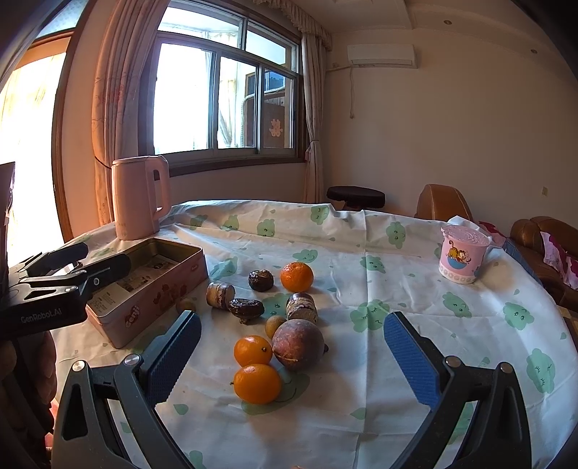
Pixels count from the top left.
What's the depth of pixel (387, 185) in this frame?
2260mm
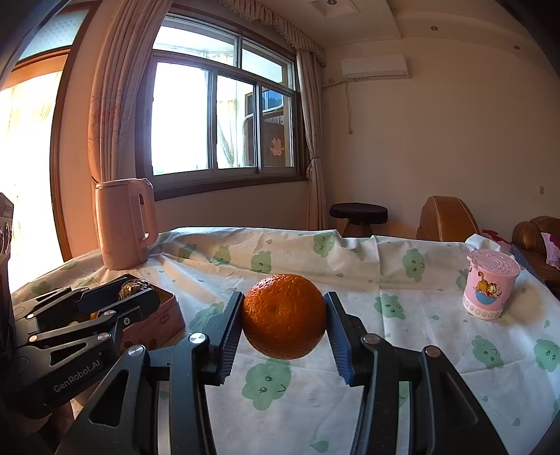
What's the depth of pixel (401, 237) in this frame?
2173mm
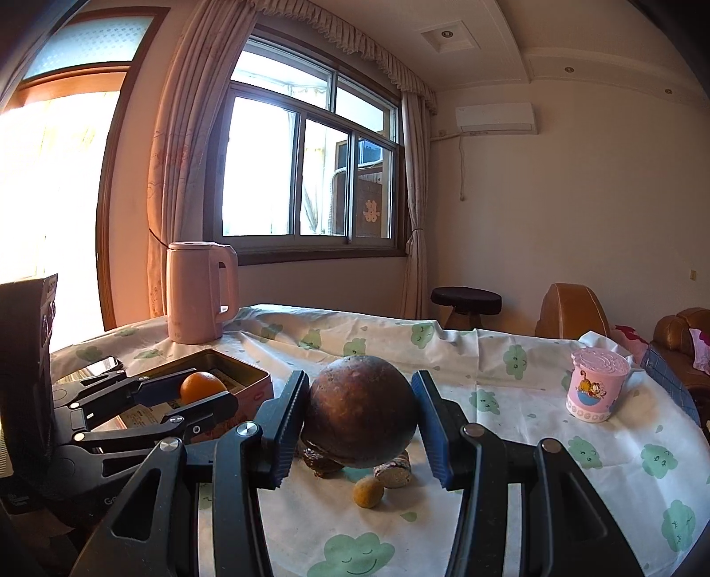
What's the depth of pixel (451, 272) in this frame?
2538mm
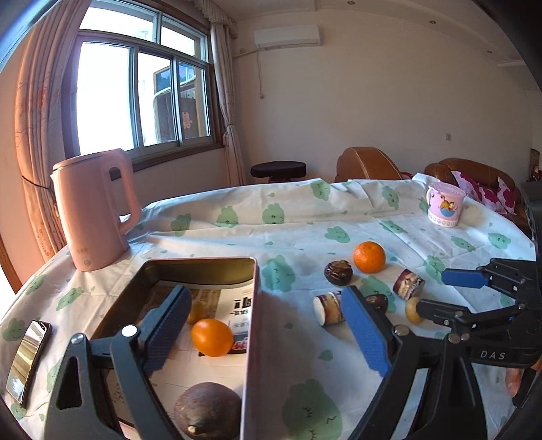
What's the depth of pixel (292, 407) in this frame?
115mm
